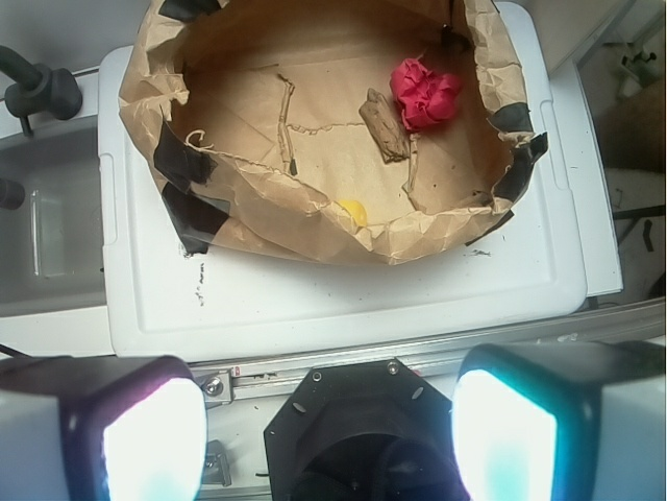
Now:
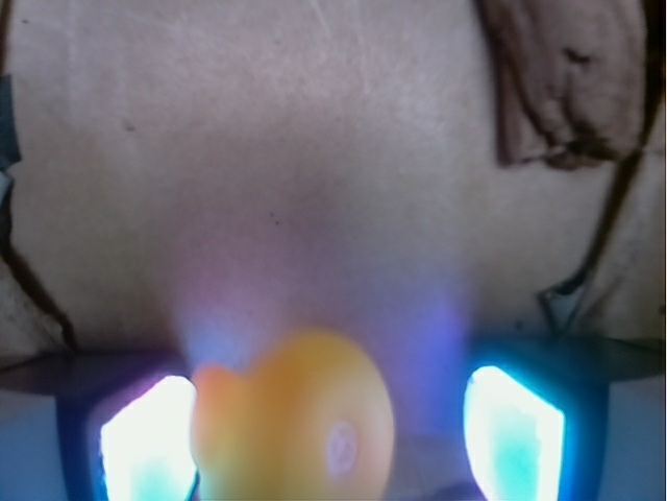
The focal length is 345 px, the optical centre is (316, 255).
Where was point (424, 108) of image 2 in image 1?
[367, 156]
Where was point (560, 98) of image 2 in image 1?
[386, 149]
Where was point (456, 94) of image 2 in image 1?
[373, 153]
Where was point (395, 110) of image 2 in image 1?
[362, 157]
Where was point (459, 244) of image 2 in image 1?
[380, 179]
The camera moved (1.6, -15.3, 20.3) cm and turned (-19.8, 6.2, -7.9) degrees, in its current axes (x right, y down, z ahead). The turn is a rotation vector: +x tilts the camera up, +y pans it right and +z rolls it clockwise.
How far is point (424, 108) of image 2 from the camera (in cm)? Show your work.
Same point in image 1: (367, 156)
Lens distortion: small
Without the rotation = (367, 156) rotated by (19.8, -6.2, 7.9) degrees = (359, 16)
Shift in y = 16 - 108 = -92 px
Pixels from centre = 16 - 255 = -239 px
Depth = (focal length × move down - pixels from centre × move ahead) / shift = (345 × (-15.3) - (-239) × 20.3) / (-92) = (-5278.5 - (-4851.7)) / (-92) = -426.8 / (-92) = 4.6 cm
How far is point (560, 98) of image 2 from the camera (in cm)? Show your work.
Same point in image 1: (386, 149)
Lens distortion: too large to triangulate
Depth by eye ≈ 4.2 cm
